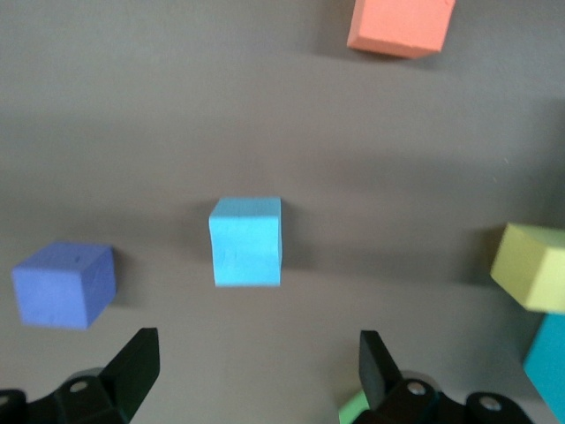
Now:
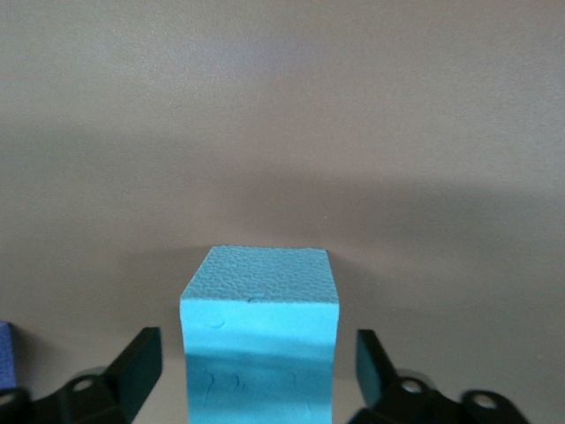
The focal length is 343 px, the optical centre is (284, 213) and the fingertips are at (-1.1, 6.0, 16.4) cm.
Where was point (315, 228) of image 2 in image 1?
[274, 185]
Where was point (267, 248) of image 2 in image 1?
[249, 197]
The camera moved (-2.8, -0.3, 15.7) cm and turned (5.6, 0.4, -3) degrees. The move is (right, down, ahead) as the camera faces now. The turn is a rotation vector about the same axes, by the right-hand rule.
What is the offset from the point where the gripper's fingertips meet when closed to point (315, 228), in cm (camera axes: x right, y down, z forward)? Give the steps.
Same point in image 1: (274, 185)
Lens distortion: small
Without the rotation = (274, 185) rotated by (-5.6, -0.4, 3) degrees = (272, 218)
Parallax in x = 272 - 315 = -43 px
Pixels from centre = 272 - 284 = -12 px
Depth = (focal length · move right - pixels from centre · move ahead) / parallax = (343 · (-2.8) - (-12) · 15.7) / (-43) = (-960.4 - (-188.4)) / (-43) = -772 / (-43) = 18.0 cm
Right of the camera = (x - centre x) · depth / focal length = (315 - 284) · 18.0 / 343 = 1.6 cm
Down from the camera = (y - centre y) · depth / focal length = (228 - 213) · 18.0 / 343 = 0.8 cm
From the fingertips = (right, down, depth) - fingertips = (1.6, 0.8, 18.0) - (-1.1, 6.0, 16.4) = (2.7, -5.2, 1.6) cm
Between the fingers? no
